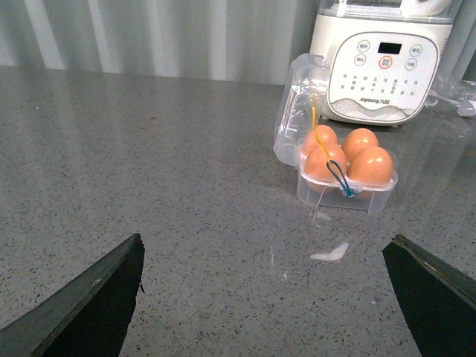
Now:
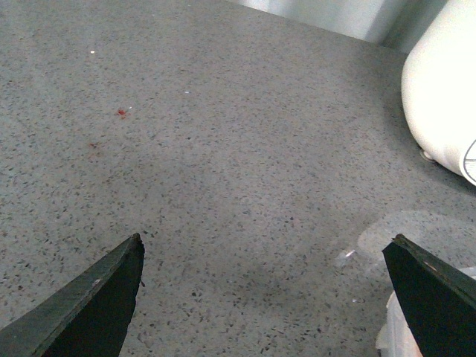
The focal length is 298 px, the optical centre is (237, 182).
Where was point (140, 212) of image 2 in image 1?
[171, 144]
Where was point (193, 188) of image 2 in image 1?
[196, 137]
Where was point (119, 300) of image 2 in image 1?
on the gripper
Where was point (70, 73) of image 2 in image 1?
[121, 109]
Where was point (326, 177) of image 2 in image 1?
[265, 129]
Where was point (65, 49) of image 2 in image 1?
[115, 102]
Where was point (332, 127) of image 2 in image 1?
[268, 114]
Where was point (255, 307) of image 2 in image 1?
[233, 164]
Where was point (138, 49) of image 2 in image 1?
[154, 99]
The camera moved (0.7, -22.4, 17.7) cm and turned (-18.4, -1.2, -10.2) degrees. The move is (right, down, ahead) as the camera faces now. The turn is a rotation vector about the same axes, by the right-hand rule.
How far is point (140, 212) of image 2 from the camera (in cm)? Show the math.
Same point in image 1: (171, 144)
Lens distortion: small
With the camera's turn undone = (171, 144) rotated by (18.4, 1.2, 10.2) degrees = (189, 27)
Parallax in y = 27 - 212 = -185 px
Pixels from centre = 27 - 182 = -155 px
Depth = (focal length * move down - pixels from centre * move ahead) / parallax = (298 * (-22.4) - (-155) * 17.7) / (-185) = (-6675.2 - (-2743.5)) / (-185) = -3931.7 / (-185) = 21.3 cm
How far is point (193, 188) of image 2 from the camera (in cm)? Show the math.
Same point in image 1: (196, 137)
Lens distortion: small
With the camera's turn undone = (196, 137) rotated by (18.4, 1.2, 10.2) degrees = (217, 24)
Parallax in y = 24 - 188 = -164 px
Pixels from centre = 24 - 182 = -158 px
Depth = (focal length * move down - pixels from centre * move ahead) / parallax = (298 * (-22.4) - (-158) * 17.7) / (-164) = (-6675.2 - (-2796.6)) / (-164) = -3878.6 / (-164) = 23.6 cm
